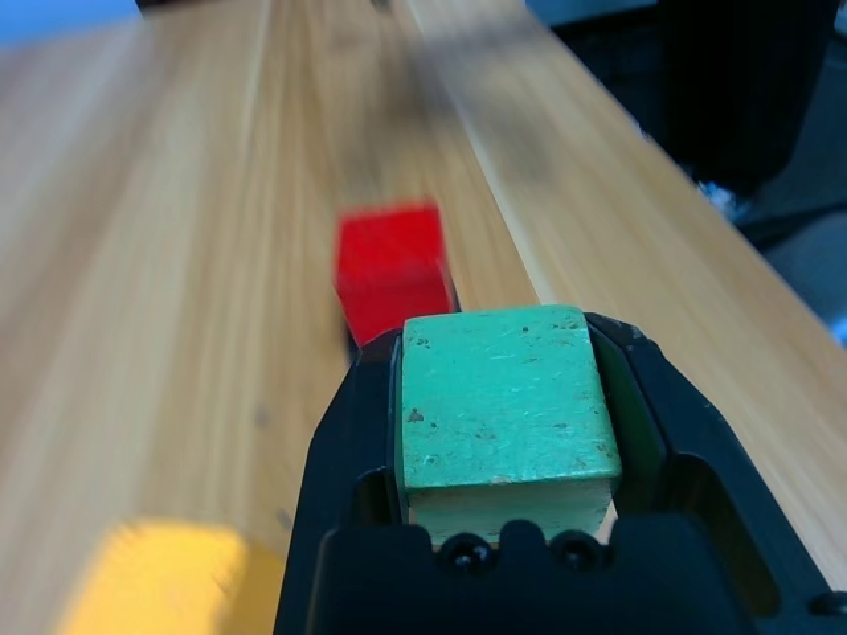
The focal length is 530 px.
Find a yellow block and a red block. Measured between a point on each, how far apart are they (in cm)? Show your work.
Yellow block: at (163, 578), depth: about 12.0 cm
Red block: at (392, 277), depth: about 18.1 cm
Gap across the image: about 8.9 cm
Depth gap = 18.1 - 12.0 = 6.1 cm
Straight-line distance = sqrt(gap across the image^2 + depth gap^2) = sqrt(8.9^2 + 6.1^2) = 10.8 cm
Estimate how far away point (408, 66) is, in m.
0.375
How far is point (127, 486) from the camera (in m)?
0.179
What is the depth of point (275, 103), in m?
0.366
